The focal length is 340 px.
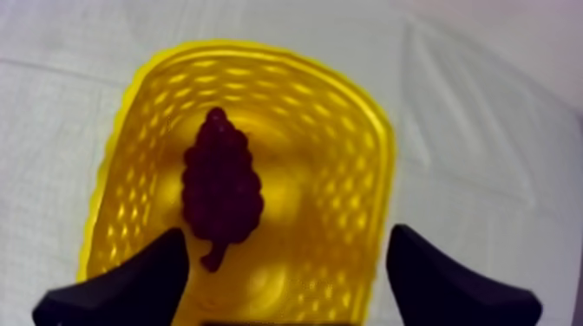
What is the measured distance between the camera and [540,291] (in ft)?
1.275

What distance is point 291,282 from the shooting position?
260mm

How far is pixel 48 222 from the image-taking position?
9.01 inches

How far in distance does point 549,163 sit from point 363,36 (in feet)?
1.197

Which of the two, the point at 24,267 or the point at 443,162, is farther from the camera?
the point at 443,162

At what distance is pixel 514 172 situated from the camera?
398 mm

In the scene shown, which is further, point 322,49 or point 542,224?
point 542,224

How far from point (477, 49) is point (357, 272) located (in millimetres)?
369

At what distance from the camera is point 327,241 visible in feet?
0.818

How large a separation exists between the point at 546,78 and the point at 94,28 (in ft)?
2.000

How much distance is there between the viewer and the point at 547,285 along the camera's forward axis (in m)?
0.395

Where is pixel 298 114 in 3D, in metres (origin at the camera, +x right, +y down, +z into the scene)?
(-0.001, -0.036, 0.240)

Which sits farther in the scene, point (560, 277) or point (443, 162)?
point (560, 277)

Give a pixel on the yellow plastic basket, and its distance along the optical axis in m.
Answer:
[383,147], 0.224 m

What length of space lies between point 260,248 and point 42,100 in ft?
0.801

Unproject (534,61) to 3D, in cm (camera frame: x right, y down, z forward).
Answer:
(34.4, -15.1, 39.2)

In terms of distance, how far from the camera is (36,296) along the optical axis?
0.699 feet

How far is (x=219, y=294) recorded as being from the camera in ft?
0.818
